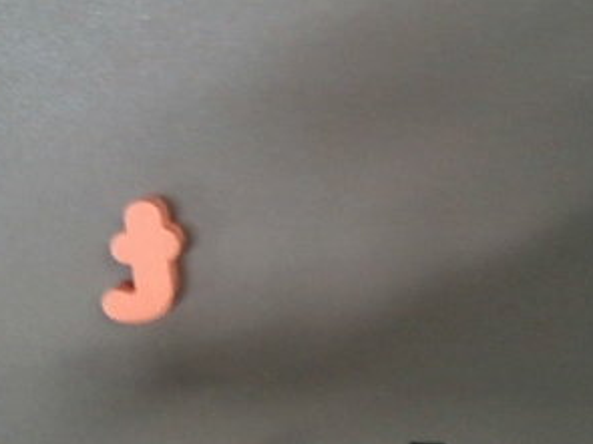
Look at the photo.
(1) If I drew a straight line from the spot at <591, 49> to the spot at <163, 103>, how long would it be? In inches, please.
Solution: 3.9
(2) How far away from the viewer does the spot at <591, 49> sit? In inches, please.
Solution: 7.1
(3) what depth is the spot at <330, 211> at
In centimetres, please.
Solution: 19.1
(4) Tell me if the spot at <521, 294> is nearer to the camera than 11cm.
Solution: no
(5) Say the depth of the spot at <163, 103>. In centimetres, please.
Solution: 18.7
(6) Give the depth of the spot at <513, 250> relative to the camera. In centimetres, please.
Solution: 19.1
